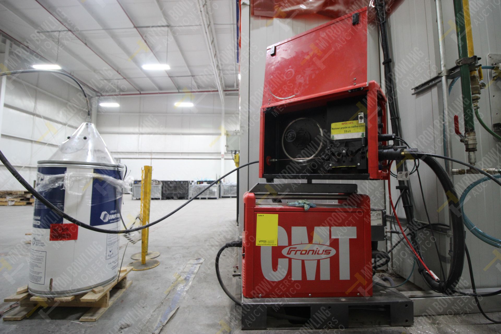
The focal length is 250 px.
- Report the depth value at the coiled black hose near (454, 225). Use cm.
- 126cm.
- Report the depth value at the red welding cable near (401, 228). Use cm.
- 145cm.
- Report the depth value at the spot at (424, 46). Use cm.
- 162cm.
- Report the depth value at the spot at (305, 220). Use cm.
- 122cm.
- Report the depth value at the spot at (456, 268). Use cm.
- 127cm.
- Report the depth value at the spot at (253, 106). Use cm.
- 199cm.
